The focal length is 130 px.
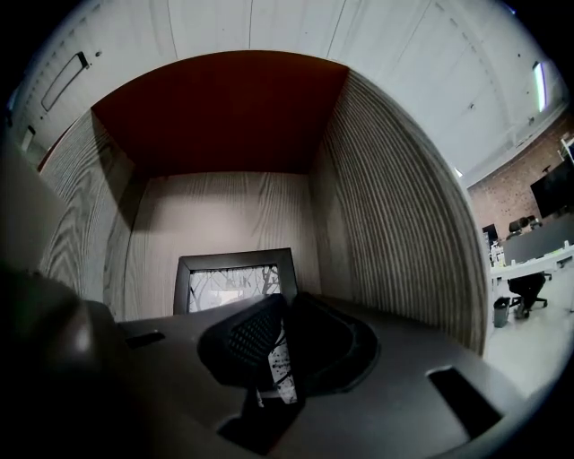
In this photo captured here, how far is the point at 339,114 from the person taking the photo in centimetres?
8.3

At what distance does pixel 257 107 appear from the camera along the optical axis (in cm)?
8.5

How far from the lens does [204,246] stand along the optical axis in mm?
116

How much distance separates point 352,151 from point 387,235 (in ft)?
0.19

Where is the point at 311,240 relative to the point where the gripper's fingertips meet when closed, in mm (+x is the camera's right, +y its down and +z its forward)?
(28, -41, 24)

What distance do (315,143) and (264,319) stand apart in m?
0.16

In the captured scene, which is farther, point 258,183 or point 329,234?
point 258,183

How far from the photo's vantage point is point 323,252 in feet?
0.39

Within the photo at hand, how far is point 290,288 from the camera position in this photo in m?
0.10

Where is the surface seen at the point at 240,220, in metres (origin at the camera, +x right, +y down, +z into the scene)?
(-0.048, -0.007, 0.128)

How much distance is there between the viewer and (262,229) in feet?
0.42

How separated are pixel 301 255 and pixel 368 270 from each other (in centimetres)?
6.6

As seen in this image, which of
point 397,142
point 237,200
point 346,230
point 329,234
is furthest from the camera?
point 237,200

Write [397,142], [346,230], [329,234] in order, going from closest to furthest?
1. [397,142]
2. [346,230]
3. [329,234]

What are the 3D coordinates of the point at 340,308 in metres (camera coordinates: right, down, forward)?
(0.030, 0.048, 0.071)

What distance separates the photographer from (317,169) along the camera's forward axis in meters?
0.13

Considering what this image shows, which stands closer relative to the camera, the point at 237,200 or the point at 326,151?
the point at 326,151

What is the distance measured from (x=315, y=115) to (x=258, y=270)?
0.14 meters

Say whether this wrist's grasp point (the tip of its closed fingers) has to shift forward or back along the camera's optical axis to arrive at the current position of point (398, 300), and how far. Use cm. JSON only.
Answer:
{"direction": "back", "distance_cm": 6.1}

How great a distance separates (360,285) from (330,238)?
44 millimetres

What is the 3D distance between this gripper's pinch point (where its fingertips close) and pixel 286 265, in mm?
23

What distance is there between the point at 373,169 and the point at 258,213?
4.12 inches

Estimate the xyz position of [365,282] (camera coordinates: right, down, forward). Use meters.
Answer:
(0.043, 0.031, 0.068)

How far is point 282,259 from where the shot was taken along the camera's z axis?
110 mm

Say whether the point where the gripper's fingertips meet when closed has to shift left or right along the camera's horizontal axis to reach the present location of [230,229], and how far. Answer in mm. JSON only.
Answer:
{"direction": "left", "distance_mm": 50}

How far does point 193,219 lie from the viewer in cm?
12.3

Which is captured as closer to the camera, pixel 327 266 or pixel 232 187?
pixel 327 266
